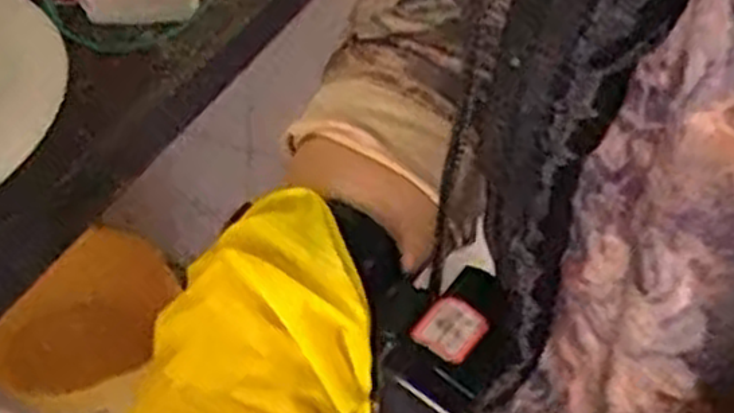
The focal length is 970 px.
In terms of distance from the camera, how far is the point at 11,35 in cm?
119.7

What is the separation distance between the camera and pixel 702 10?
221 millimetres

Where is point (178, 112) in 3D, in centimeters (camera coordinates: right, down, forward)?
(-18.7, -9.3, 95.1)

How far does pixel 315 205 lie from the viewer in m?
0.333

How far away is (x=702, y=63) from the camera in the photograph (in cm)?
22.4

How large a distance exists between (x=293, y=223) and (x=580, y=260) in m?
0.092

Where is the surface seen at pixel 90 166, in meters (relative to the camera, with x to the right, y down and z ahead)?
(-0.245, -0.037, 0.839)

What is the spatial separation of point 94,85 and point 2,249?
187 millimetres

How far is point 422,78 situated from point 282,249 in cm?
9.5

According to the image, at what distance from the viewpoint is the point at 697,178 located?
23.0 cm

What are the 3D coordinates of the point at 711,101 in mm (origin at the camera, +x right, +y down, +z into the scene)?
(70, -21, 224)

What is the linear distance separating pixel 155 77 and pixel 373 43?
21.40 inches

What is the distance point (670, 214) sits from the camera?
23.6cm

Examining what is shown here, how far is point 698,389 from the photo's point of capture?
0.240 metres

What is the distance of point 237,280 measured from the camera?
315 millimetres

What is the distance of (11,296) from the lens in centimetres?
77.9
